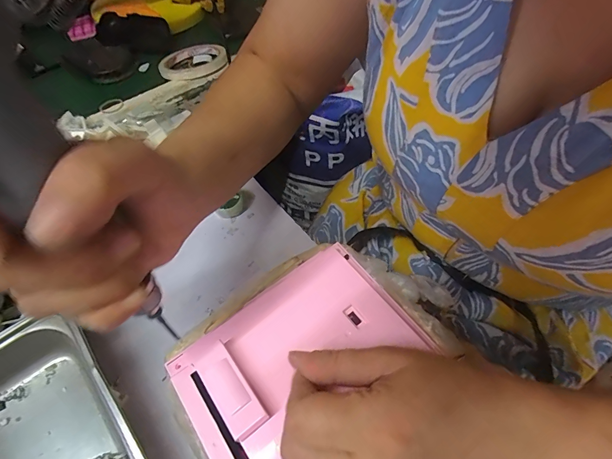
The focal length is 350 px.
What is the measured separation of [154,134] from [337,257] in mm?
285

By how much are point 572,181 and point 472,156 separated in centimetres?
5.2

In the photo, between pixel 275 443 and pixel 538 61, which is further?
pixel 275 443

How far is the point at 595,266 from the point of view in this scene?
0.637ft

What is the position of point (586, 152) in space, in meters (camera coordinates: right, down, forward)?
(0.139, -0.038, 0.171)

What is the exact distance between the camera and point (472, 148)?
207 mm

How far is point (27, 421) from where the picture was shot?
254 millimetres

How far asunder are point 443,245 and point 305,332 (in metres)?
0.158

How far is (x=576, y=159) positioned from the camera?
0.575 feet

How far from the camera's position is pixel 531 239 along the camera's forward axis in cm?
21.0

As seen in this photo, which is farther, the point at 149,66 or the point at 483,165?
the point at 149,66

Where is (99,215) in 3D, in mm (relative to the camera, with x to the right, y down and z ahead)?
(-71, -5, 119)

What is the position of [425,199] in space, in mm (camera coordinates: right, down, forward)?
(89, -22, 258)

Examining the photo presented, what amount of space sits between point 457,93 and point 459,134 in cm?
2.4

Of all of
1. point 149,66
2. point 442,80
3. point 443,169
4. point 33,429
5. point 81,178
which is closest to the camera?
point 81,178

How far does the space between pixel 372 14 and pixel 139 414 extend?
1.110 ft

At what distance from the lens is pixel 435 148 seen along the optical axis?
223 mm

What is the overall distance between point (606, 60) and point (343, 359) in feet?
0.646

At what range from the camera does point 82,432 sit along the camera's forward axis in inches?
9.83

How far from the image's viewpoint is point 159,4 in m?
0.597

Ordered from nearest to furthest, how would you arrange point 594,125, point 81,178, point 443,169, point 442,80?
1. point 81,178
2. point 594,125
3. point 442,80
4. point 443,169

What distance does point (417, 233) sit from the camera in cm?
33.7
